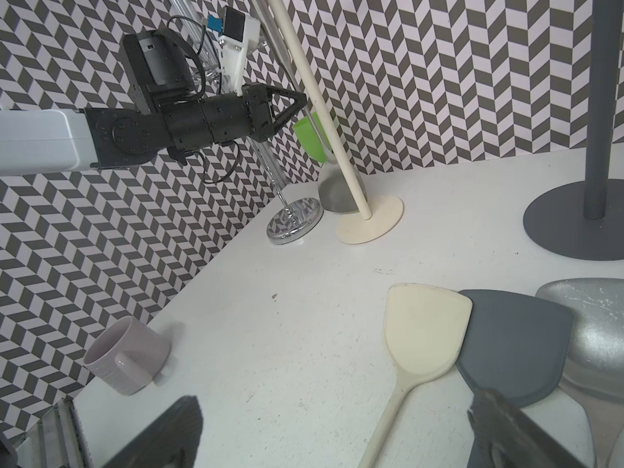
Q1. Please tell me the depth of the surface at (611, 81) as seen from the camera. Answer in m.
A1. 0.250 m

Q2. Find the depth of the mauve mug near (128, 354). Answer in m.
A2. 0.460 m

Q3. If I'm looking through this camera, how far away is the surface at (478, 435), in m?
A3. 0.085 m

